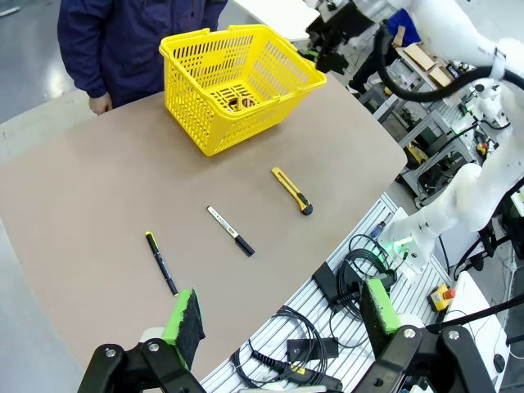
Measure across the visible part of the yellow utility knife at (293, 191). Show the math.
True size ≈ 14.5 cm
Endpoints: (276, 167), (310, 214)
Apparent size = √((310 - 276)² + (214 - 167)²) = 58 px
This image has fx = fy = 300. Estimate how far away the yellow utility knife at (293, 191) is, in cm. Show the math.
Depth = focal length · true size / apparent size = 300 · 14.5 / 58 = 75.0 cm
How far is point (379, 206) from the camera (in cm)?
106.0
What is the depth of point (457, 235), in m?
1.802
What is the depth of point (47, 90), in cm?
155.7
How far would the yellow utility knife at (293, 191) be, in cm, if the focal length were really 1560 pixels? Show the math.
Depth = focal length · true size / apparent size = 1560 · 14.5 / 58 = 390.0 cm
